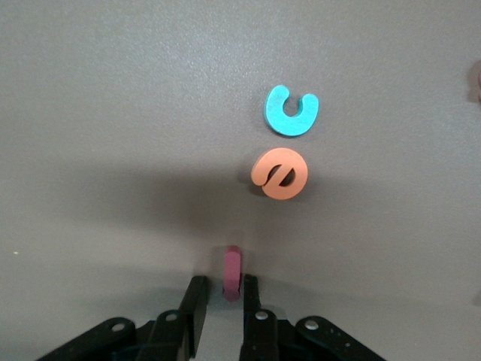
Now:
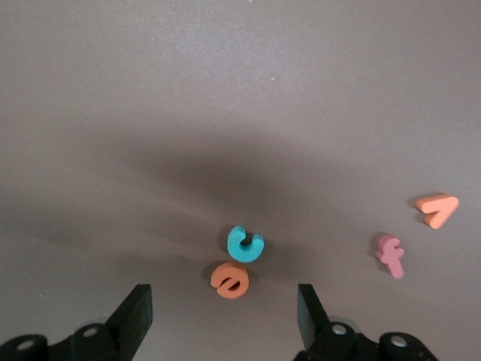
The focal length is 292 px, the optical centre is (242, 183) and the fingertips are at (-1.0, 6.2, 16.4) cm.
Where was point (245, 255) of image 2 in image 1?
[294, 123]
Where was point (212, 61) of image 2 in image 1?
out of view
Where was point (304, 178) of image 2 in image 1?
out of view
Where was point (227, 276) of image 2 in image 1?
[275, 163]
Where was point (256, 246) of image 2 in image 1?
[308, 106]
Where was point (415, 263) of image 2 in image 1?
out of view
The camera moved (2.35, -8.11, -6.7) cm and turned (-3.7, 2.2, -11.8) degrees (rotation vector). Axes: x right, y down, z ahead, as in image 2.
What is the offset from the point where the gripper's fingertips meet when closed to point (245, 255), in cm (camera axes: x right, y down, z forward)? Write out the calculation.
In image 1: (294, 123)
Lens distortion: small
Without the rotation = (294, 123) rotated by (3.7, -2.2, 11.8) degrees = (296, 115)
Parallax in y = 115 - 255 = -140 px
Pixels from centre = 115 - 183 = -68 px
Depth = (focal length * move down - pixels from centre * move ahead) / parallax = (292 * (-8.11) - (-68) * (-6.7)) / (-140) = (-2368.12 - 455.6) / (-140) = -2823.72 / (-140) = 20.2 cm
Right of the camera = (x - centre x) * depth / focal length = (245 - 242) * 20.2 / 292 = 0.2 cm
Down from the camera = (y - centre y) * depth / focal length = (255 - 183) * 20.2 / 292 = 5.0 cm
Offset = (right, down, depth) - fingertips = (0.2, 5.0, 20.2) - (-1.0, 6.2, 16.4) = (1.2, -1.2, 3.8) cm
Between the fingers? no
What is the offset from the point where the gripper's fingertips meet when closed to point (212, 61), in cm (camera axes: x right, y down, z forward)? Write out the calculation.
In image 1: out of view, so can't triangulate
Depth ~ 17.5 cm
Right of the camera = (x - centre x) * depth / focal length = (212 - 242) * 17.5 / 292 = -1.8 cm
Down from the camera = (y - centre y) * depth / focal length = (61 - 183) * 17.5 / 292 = -7.3 cm
Offset = (right, down, depth) - fingertips = (-1.8, -7.3, 17.5) - (-1.0, 6.2, 16.4) = (-0.8, -13.5, 1.1) cm
Between the fingers? no
